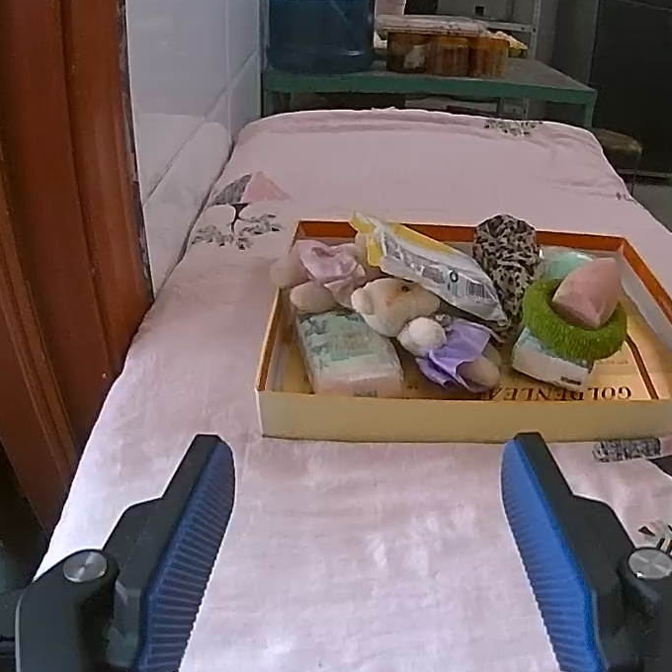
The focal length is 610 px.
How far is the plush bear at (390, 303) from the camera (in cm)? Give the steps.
True size ≈ 4.1 cm
Opposite edges: (365, 319), (419, 286)
Apparent size = √((419 - 365)² + (319 - 286)²) = 63 px
Distance from the camera = focal length × true size / apparent size = 610 × 4.1 / 63 = 39.7 cm
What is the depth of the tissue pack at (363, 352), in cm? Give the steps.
True size ≈ 5.6 cm
Opposite edges: (306, 365), (394, 346)
Apparent size = √((394 - 306)² + (365 - 346)²) = 90 px
Distance from the camera = focal length × true size / apparent size = 610 × 5.6 / 90 = 38.0 cm
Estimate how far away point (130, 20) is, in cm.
39.3
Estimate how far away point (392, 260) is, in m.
0.37
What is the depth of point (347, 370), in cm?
35.8
